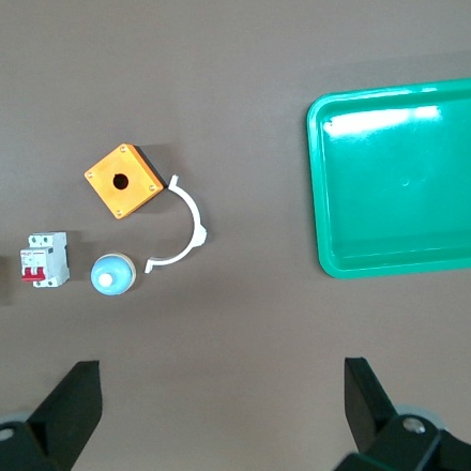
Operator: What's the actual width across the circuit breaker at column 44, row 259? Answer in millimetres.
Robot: 64 mm
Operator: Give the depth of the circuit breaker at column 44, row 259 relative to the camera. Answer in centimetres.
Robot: 57.6 cm
